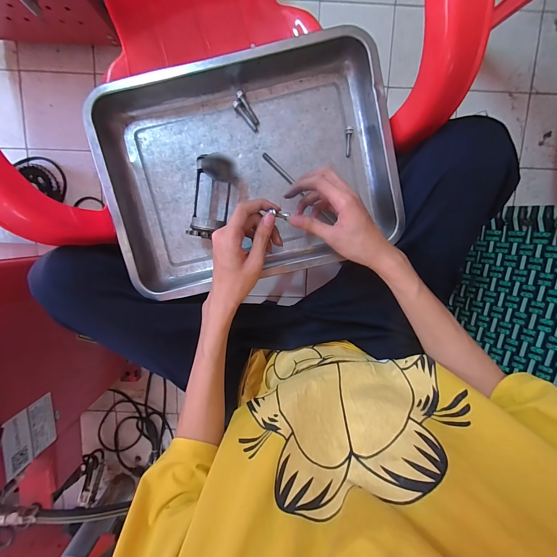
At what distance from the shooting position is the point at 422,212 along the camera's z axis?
1.155 ft

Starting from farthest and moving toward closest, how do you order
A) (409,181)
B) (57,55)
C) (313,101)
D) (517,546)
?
(57,55) → (313,101) → (409,181) → (517,546)

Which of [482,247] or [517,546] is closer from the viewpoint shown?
[517,546]

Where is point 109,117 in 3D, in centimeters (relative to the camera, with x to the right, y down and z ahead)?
(-23.3, -22.2, 38.9)

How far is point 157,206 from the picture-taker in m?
0.425

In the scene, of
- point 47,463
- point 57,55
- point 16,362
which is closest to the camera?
point 16,362

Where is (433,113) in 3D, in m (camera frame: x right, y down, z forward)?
(0.178, -0.189, 0.324)

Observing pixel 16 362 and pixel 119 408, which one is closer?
pixel 16 362

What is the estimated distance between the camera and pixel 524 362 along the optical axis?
1.826 ft

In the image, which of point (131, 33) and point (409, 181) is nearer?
point (409, 181)

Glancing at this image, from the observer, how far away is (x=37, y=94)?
783 millimetres

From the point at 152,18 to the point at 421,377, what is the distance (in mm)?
618

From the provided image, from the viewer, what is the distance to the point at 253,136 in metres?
0.416

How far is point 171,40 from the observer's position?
431 mm

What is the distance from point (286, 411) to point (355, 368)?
0.128 metres

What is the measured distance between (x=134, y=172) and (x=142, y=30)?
0.208 meters

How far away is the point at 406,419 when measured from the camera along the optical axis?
11.81 inches

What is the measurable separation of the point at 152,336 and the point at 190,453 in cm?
18.0

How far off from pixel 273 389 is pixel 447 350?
227 millimetres

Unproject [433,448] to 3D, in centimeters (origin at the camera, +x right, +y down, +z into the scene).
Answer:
(14.2, 15.6, 26.0)

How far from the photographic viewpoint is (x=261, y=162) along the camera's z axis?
0.421 meters

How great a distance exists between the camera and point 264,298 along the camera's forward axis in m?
0.876

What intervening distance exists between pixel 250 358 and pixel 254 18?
0.524 meters
